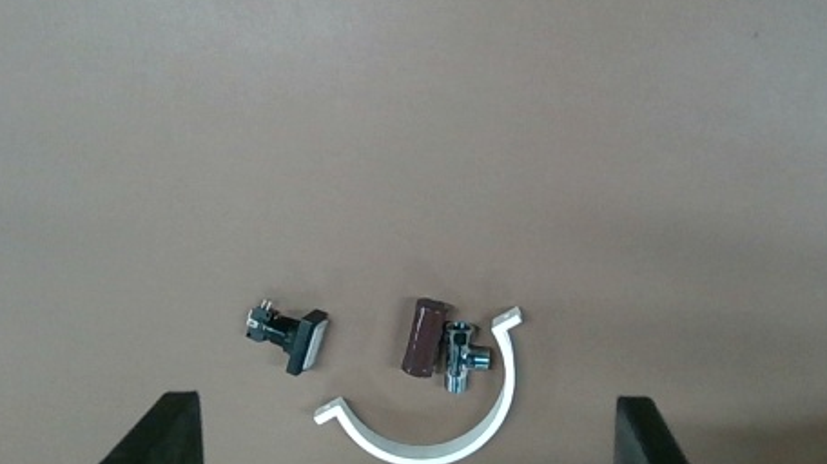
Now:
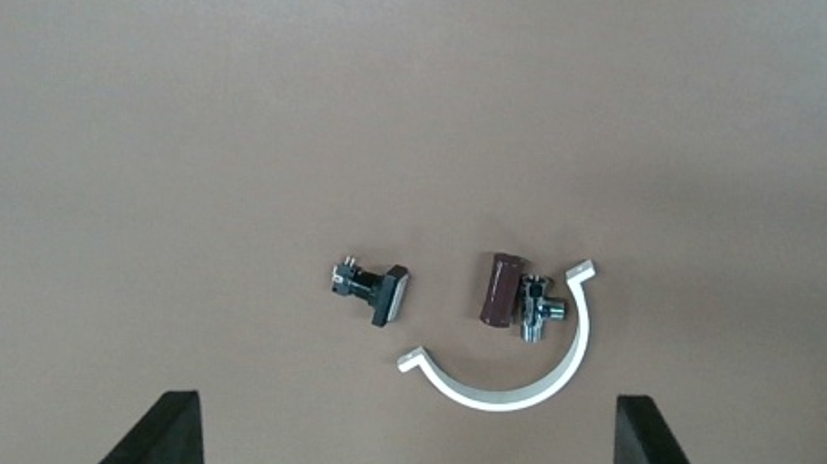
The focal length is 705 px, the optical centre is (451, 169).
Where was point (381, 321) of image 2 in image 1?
[296, 369]
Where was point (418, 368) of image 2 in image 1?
[335, 420]
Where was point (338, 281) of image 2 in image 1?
[252, 326]
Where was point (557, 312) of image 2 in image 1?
[482, 361]
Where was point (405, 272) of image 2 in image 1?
[324, 317]
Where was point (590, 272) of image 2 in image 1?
[517, 320]
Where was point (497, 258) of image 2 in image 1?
[421, 303]
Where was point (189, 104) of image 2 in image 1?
[100, 135]
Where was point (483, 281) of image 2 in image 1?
[405, 328]
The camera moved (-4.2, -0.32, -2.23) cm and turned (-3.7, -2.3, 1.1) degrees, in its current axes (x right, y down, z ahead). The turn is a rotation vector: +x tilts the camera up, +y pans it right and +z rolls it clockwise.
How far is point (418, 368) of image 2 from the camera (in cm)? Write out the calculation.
Same point in image 1: (335, 420)
Lens distortion: small
With the camera's turn undone = (335, 420) rotated by (3.7, 2.3, -1.1) degrees = (370, 370)
Parallax in x = 370 − 418 = -48 px
Pixels from centre = 370 − 451 = -81 px
Depth = (focal length × move right − pixels from centre × move ahead) / parallax = (705 × (-4.2) − (-81) × (-2.23)) / (-48) = (-2961 − 180.63) / (-48) = -3141.63 / (-48) = 65.5 cm
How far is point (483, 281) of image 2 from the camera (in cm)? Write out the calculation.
Same point in image 1: (405, 328)
Lens distortion: small
With the camera's turn undone = (405, 328) rotated by (3.7, 2.3, -1.1) degrees = (436, 281)
Parallax in x = 436 − 483 = -47 px
Pixels from centre = 436 − 451 = -15 px
Depth = (focal length × move right − pixels from centre × move ahead) / parallax = (705 × (-4.2) − (-15) × (-2.23)) / (-47) = (-2961 − 33.45) / (-47) = -2994.45 / (-47) = 63.7 cm
